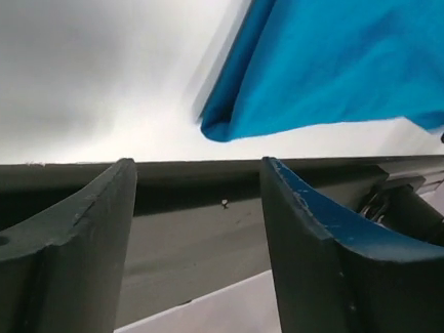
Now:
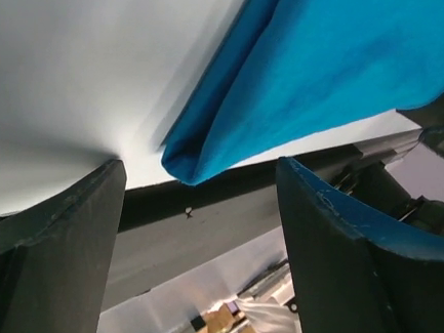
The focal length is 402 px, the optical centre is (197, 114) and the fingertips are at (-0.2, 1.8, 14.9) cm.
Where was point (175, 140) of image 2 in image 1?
[211, 108]
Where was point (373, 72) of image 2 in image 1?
[377, 55]
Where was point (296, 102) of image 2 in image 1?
[310, 76]
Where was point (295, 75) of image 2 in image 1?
[306, 49]
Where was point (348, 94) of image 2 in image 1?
[357, 81]
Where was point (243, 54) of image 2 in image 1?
[261, 25]
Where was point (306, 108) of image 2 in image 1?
[320, 83]
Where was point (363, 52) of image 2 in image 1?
[363, 36]
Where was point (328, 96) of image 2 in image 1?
[339, 75]
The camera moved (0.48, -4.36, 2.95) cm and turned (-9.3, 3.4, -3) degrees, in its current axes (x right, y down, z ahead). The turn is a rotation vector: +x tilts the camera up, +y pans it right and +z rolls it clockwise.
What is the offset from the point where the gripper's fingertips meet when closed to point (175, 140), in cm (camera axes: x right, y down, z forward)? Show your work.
Match in image 1: (211, 108)
Lens distortion: small
Without the rotation = (211, 108) rotated by (9.3, -3.4, 3) degrees = (189, 42)
Disparity in y = 42 − 140 = -98 px
Pixels from centre = 42 − 114 = -72 px
Depth = (focal length × move down − pixels from centre × move ahead) / disparity = (402 × (-4.36) − (-72) × 2.95) / (-98) = (-1752.72 − (-212.4)) / (-98) = -1540.32 / (-98) = 15.7 cm
Right of the camera = (x − centre x) × depth / focal length = (175 − 197) × 15.7 / 402 = -0.9 cm
Down from the camera = (y − centre y) × depth / focal length = (140 − 114) × 15.7 / 402 = 1.0 cm
From the fingertips = (right, down, depth) − fingertips = (-0.9, 1.0, 15.7) − (-0.2, 1.8, 14.9) = (-0.7, -0.8, 0.8) cm
Between the fingers? maybe
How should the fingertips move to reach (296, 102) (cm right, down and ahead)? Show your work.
Match in image 1: (310, 76)
Lens distortion: small
Without the rotation = (310, 76) rotated by (9.3, -3.4, 3) degrees = (291, 15)
Disparity in y = 15 − 102 = -87 px
Pixels from centre = 15 − 114 = -99 px
Depth = (focal length × move down − pixels from centre × move ahead) / disparity = (402 × (-4.36) − (-99) × 2.95) / (-87) = (-1752.72 − (-292.05)) / (-87) = -1460.67 / (-87) = 16.8 cm
Right of the camera = (x − centre x) × depth / focal length = (296 − 197) × 16.8 / 402 = 4.1 cm
Down from the camera = (y − centre y) × depth / focal length = (102 − 114) × 16.8 / 402 = -0.5 cm
From the fingertips = (right, down, depth) − fingertips = (4.1, -0.5, 16.8) − (-0.2, 1.8, 14.9) = (4.3, -2.3, 1.9) cm
Between the fingers? no
